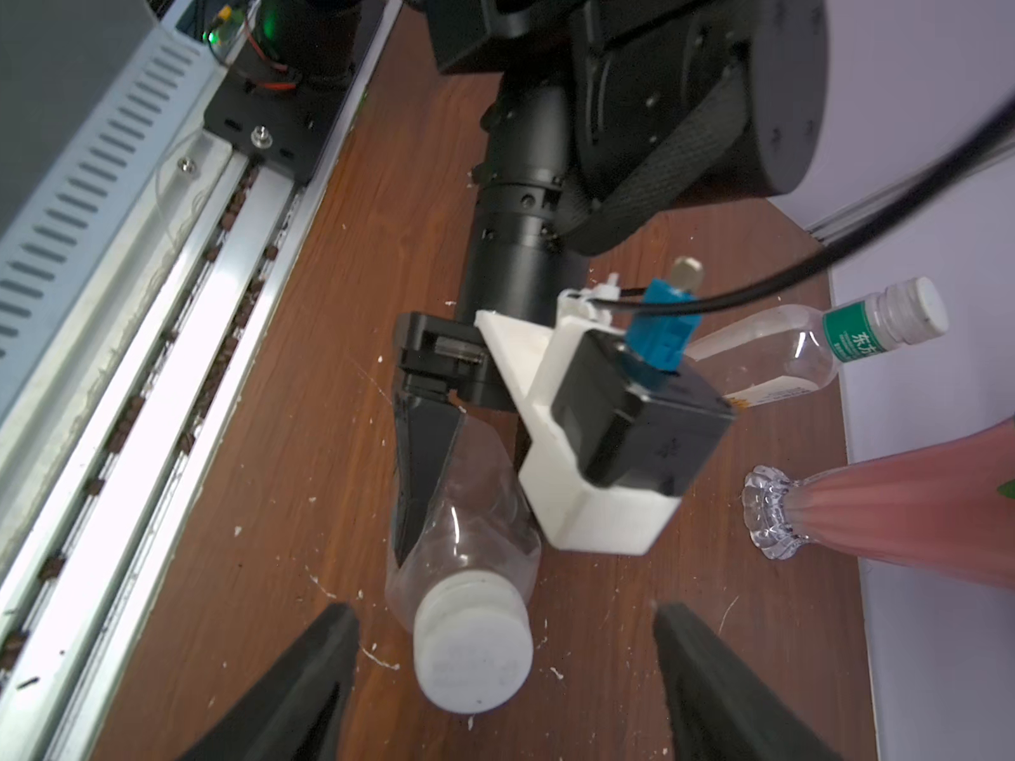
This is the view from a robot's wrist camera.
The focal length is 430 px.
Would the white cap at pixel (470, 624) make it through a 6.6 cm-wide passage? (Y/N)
Y
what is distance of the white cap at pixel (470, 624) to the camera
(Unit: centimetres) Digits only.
14
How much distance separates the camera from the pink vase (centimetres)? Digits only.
33
